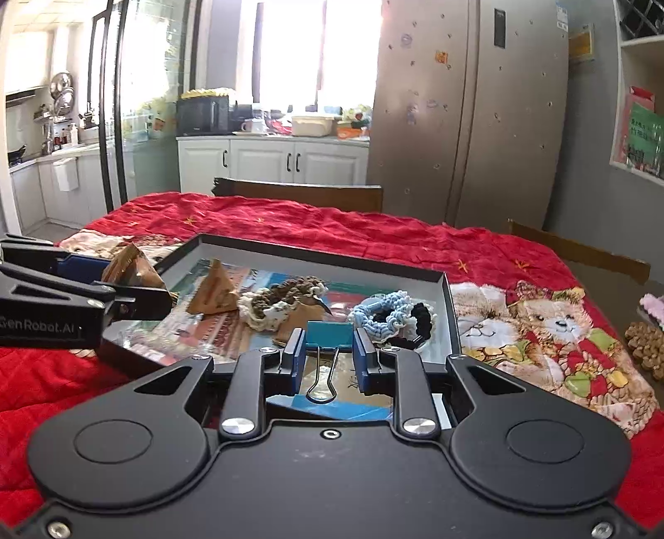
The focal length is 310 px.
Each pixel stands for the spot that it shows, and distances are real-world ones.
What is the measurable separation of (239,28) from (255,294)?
94.01 inches

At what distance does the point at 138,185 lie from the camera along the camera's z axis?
181.5cm

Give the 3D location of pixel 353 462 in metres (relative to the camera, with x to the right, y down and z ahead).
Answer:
(0.004, 0.035, 0.046)

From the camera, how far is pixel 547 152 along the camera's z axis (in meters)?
1.100

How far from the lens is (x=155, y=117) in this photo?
5.811 feet

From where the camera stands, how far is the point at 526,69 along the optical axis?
3.150 ft

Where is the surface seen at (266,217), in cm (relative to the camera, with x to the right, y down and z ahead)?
(-11.5, -7.9, 54.3)

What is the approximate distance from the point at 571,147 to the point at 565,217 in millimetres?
338

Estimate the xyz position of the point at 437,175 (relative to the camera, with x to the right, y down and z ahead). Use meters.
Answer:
(0.478, -0.383, 1.287)

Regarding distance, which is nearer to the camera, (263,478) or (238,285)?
(263,478)

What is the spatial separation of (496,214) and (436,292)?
1.172 meters

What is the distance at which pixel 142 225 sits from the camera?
0.503m

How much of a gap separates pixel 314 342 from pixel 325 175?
1717mm

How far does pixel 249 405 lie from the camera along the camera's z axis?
0.207ft

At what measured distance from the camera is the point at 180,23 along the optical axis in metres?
1.605

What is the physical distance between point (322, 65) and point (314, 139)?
726 millimetres

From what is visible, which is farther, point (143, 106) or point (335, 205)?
point (143, 106)

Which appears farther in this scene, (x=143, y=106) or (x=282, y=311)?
(x=143, y=106)

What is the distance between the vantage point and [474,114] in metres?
1.127

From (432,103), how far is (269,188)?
846 mm

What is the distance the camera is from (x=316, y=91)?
1959 millimetres

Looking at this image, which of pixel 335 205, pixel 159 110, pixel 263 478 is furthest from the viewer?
pixel 159 110

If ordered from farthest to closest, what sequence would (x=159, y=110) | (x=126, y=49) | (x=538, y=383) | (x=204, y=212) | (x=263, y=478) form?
(x=159, y=110)
(x=126, y=49)
(x=204, y=212)
(x=538, y=383)
(x=263, y=478)
